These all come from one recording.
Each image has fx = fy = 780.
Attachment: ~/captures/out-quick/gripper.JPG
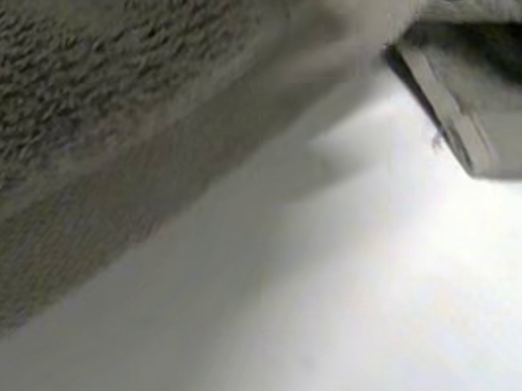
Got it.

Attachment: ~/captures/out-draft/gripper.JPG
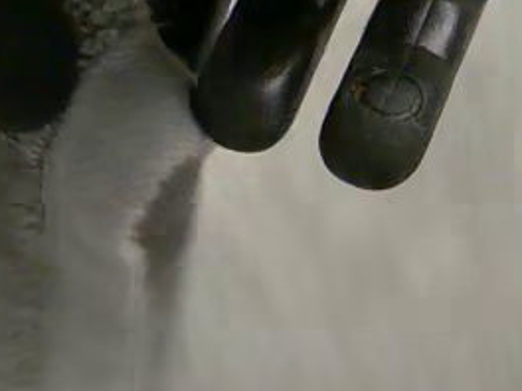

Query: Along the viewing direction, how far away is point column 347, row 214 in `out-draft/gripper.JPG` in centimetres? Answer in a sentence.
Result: Its depth is about 67.4 cm.
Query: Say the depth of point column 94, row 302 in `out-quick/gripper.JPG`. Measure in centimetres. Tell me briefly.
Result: Approximately 14.2 cm.
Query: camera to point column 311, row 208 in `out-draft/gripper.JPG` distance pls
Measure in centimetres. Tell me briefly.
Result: 67.0 cm or so.
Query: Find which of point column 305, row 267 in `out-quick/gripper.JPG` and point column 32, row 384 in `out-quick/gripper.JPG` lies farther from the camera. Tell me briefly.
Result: Point column 305, row 267 in `out-quick/gripper.JPG`.
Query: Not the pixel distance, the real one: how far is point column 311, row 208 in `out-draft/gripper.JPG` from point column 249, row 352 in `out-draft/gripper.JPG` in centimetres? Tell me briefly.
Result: Close to 14.2 cm.
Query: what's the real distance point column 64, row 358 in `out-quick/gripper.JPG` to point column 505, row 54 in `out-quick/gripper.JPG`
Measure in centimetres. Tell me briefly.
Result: About 18.3 cm, straight-line.
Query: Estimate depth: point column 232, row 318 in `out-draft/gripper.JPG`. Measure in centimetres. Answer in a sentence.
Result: It's about 69.3 cm away.
